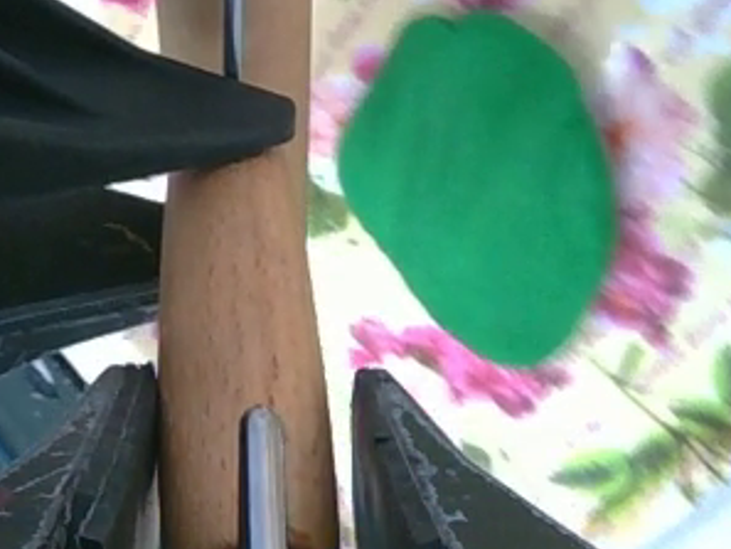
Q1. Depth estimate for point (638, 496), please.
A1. 0.294 m

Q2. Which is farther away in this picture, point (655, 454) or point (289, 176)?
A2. Point (655, 454)

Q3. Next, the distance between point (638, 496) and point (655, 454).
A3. 0.015 m

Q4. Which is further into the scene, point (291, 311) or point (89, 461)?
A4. Point (291, 311)

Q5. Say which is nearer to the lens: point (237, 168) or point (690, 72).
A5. Point (237, 168)

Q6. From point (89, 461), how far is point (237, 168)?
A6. 0.078 m

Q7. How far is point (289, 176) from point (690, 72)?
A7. 0.114 m

